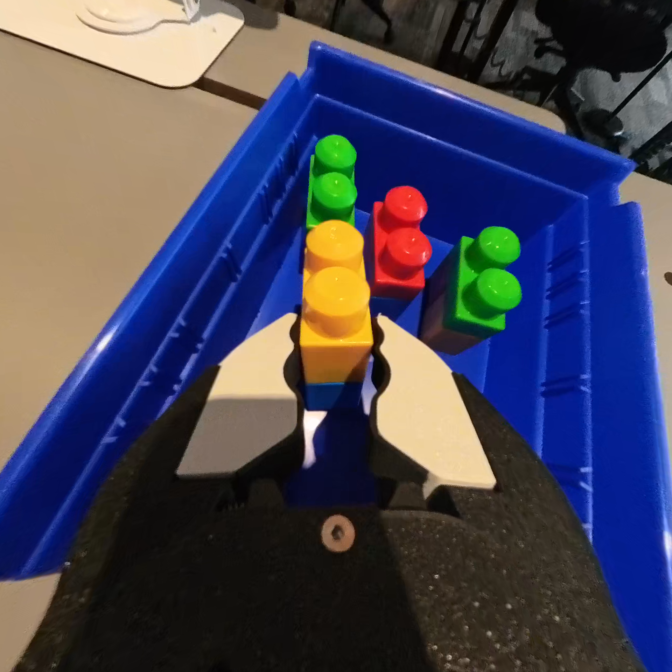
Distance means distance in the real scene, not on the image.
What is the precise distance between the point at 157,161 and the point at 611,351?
1.168 ft

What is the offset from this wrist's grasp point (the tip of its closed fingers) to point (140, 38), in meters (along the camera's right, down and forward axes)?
(-0.205, -0.302, 0.153)

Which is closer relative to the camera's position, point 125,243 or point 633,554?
point 633,554

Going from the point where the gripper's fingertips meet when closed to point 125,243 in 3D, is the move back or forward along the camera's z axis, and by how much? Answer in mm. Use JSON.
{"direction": "forward", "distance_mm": 78}

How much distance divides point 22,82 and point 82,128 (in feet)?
0.261

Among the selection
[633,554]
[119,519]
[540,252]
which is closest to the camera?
[119,519]

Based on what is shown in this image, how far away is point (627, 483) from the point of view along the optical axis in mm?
115

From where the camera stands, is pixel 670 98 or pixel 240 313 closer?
pixel 240 313

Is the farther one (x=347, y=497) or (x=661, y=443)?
(x=347, y=497)

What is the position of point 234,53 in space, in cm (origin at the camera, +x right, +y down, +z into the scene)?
(-11.3, -31.5, 31.5)

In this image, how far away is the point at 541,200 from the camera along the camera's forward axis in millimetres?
205

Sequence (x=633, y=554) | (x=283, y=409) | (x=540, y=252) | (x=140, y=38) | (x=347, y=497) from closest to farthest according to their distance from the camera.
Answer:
(x=283, y=409), (x=633, y=554), (x=347, y=497), (x=540, y=252), (x=140, y=38)

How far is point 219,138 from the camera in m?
0.271

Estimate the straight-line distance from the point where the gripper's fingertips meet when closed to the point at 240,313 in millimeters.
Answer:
72

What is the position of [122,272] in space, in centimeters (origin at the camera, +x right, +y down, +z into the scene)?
(-16.2, -4.8, 21.3)

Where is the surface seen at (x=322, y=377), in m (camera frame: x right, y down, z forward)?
(-0.007, 0.020, 0.137)

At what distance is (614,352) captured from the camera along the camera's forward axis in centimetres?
13.8

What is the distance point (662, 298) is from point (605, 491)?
0.334 metres

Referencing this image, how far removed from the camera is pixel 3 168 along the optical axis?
0.228 m

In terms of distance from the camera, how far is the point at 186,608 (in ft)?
0.132

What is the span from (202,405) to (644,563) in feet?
0.537

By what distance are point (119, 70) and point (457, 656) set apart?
0.449 meters

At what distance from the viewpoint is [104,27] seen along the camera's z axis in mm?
288

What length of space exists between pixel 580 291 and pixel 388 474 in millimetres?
177

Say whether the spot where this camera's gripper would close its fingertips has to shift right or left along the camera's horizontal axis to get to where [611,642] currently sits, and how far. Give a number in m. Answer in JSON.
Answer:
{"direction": "right", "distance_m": 0.040}

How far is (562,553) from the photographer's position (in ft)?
0.164

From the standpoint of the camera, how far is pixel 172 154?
256mm
